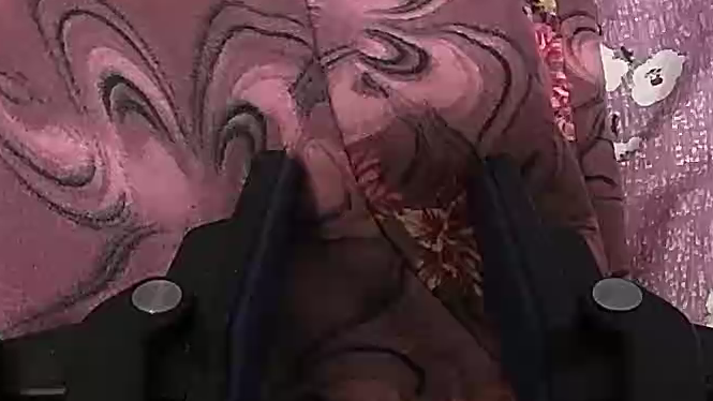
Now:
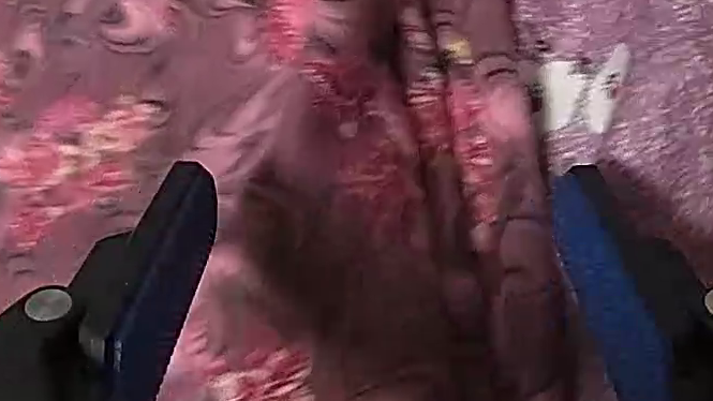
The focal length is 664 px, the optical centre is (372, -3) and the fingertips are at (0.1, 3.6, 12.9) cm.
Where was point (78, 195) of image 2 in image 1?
out of view
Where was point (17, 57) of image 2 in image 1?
out of view
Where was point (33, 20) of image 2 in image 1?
out of view
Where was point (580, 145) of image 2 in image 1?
[625, 109]
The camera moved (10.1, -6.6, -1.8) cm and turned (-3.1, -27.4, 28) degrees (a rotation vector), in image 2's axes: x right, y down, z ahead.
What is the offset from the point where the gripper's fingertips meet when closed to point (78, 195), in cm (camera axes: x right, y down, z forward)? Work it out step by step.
Same point in image 1: out of view, so can't triangulate
Depth ≈ 16.5 cm
Right of the camera ≈ -8.1 cm
Down from the camera ≈ 5.5 cm
From the fingertips = (right, down, depth) − fingertips = (-8.1, 5.5, 16.5) − (0.1, 3.6, 12.9) = (-8.2, 1.9, 3.6) cm
Between the fingers? no
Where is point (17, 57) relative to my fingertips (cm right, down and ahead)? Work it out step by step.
Same point in image 1: out of view, so can't triangulate
Depth ≈ 22.2 cm
Right of the camera ≈ -13.3 cm
Down from the camera ≈ 2.2 cm
From the fingertips = (right, down, depth) − fingertips = (-13.3, 2.2, 22.2) − (0.1, 3.6, 12.9) = (-13.4, -1.4, 9.3) cm
Between the fingers? no
